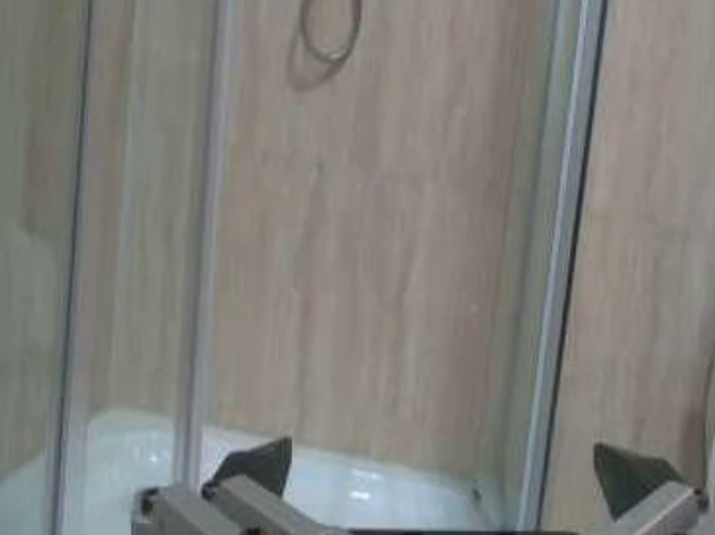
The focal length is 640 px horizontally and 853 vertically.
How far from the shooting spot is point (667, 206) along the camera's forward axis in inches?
46.34

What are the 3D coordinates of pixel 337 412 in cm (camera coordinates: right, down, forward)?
(-3.3, 21.2, 127.5)

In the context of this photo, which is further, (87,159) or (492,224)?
(492,224)

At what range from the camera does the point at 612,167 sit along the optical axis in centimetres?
118.3

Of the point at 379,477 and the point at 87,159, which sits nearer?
the point at 87,159

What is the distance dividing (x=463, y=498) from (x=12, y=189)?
0.920 meters

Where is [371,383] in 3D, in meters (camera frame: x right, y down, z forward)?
(0.032, 0.167, 1.262)

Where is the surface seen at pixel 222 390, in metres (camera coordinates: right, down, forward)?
(-0.260, 0.179, 1.291)

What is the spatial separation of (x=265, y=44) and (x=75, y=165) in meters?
0.778

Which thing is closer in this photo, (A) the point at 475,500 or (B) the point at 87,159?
(B) the point at 87,159

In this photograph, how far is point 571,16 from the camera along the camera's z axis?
2.805 feet

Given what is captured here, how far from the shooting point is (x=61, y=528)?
53.2cm

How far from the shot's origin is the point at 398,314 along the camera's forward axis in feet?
4.084

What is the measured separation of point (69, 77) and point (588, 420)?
1041mm

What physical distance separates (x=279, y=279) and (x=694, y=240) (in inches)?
31.71

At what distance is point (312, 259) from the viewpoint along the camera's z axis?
1.254 m

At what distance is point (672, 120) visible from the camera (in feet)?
3.825

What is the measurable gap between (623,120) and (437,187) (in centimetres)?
36.8

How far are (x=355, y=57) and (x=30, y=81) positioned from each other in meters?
0.779

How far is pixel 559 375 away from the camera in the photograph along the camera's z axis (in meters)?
0.867

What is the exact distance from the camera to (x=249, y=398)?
129.2cm
